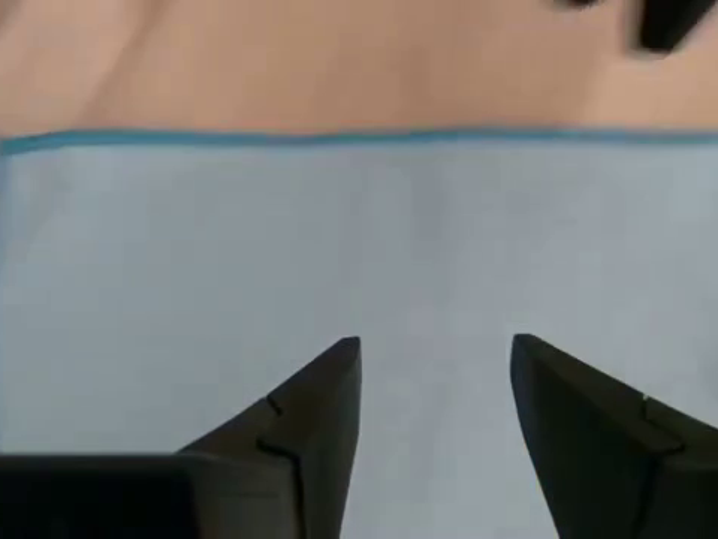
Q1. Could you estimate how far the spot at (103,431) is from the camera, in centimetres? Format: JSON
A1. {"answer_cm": 19.0}

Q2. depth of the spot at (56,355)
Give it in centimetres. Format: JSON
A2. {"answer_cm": 19.2}

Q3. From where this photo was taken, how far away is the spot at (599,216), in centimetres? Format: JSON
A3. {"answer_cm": 22.3}

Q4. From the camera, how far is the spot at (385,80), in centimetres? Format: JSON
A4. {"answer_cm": 21.9}

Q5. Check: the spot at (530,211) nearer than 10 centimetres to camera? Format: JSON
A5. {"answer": false}

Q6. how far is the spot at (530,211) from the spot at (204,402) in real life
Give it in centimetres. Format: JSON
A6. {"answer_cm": 16.3}

